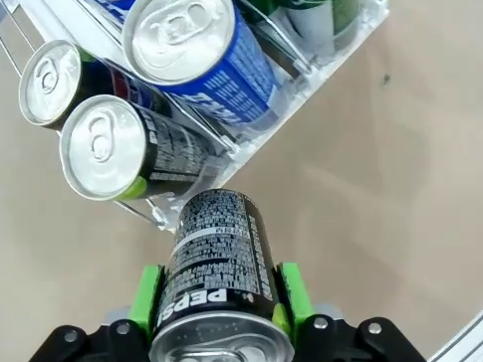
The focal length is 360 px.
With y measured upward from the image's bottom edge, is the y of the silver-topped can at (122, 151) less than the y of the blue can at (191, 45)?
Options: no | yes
yes
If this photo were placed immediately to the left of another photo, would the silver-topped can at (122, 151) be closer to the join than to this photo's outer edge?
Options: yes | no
no
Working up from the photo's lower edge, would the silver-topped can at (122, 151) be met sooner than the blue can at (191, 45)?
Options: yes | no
yes
